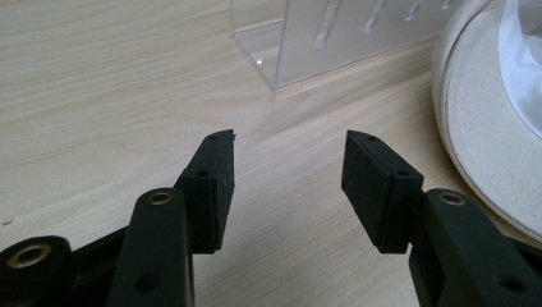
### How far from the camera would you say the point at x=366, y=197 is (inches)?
3.6 inches.

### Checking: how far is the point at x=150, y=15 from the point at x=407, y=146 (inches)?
8.1 inches.

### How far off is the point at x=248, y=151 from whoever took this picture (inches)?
6.2 inches.

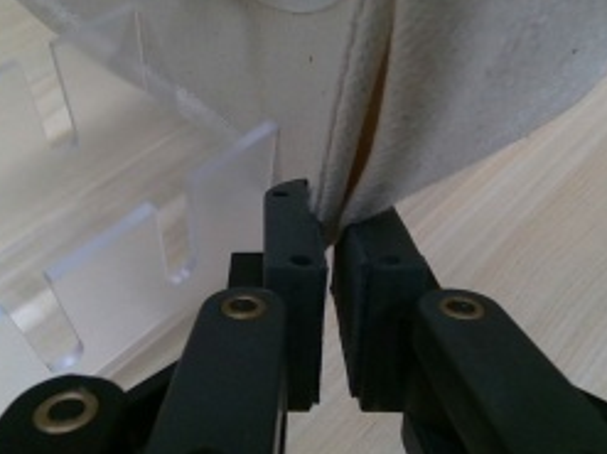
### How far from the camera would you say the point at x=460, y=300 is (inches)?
3.1 inches.

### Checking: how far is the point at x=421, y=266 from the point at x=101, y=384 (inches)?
2.0 inches.

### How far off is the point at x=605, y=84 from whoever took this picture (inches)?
10.3 inches.

